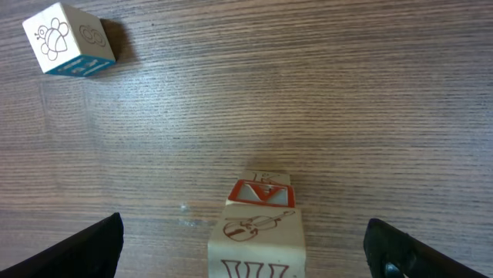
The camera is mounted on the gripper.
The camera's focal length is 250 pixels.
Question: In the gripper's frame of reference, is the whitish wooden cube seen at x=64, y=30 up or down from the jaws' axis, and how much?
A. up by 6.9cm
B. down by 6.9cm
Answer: A

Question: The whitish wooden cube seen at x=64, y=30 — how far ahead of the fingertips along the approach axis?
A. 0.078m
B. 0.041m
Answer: A

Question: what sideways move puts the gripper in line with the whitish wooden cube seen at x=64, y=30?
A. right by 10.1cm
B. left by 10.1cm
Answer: B

